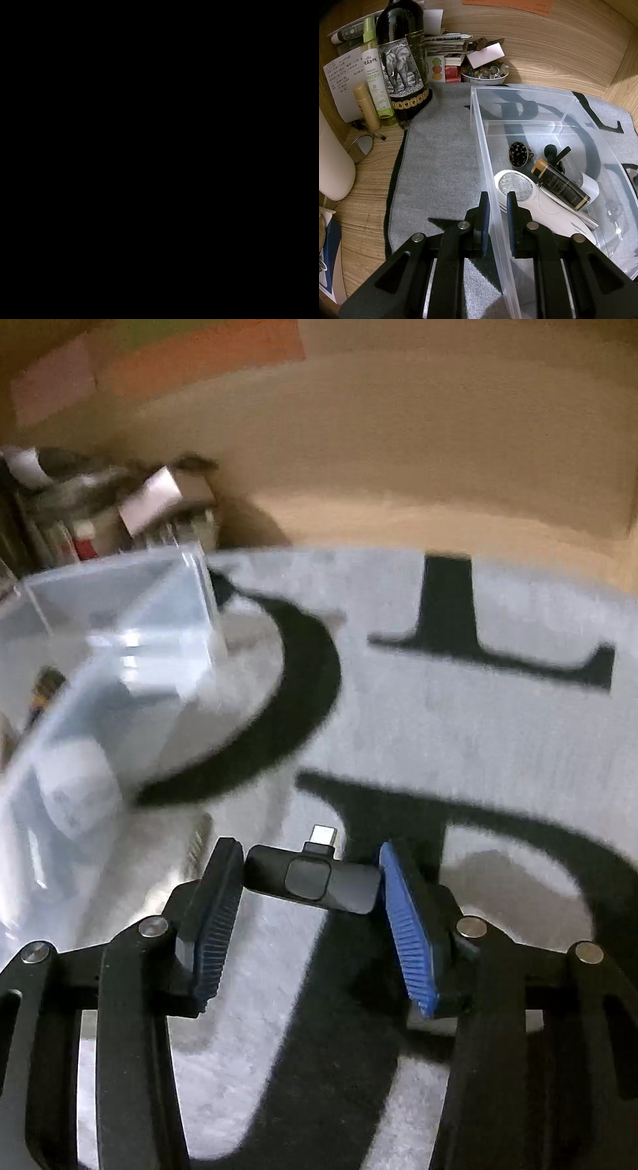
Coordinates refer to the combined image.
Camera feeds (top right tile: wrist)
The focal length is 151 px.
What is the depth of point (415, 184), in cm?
16.9
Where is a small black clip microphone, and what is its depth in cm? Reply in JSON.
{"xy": [552, 152], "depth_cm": 20.5}
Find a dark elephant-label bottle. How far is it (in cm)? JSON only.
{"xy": [401, 64], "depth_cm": 13.4}
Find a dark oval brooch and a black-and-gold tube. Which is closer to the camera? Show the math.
Dark oval brooch: pixel (519, 154), depth: about 19.5 cm
Black-and-gold tube: pixel (560, 186), depth: about 15.9 cm
Depths: 15.9 < 19.5
Answer: black-and-gold tube
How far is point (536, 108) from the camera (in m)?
0.21
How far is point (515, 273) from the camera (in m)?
0.13
